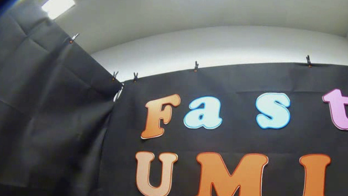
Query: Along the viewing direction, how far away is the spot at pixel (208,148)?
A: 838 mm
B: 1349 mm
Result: A: 838 mm
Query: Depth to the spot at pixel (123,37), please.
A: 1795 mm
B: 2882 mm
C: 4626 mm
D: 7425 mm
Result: B: 2882 mm
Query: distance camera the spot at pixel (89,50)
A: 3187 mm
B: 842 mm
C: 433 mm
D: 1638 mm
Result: A: 3187 mm
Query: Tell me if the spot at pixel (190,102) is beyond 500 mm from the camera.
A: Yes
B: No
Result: A: Yes
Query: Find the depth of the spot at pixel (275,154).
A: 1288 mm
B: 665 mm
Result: B: 665 mm
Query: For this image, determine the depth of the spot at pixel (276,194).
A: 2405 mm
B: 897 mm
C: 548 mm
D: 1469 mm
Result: C: 548 mm
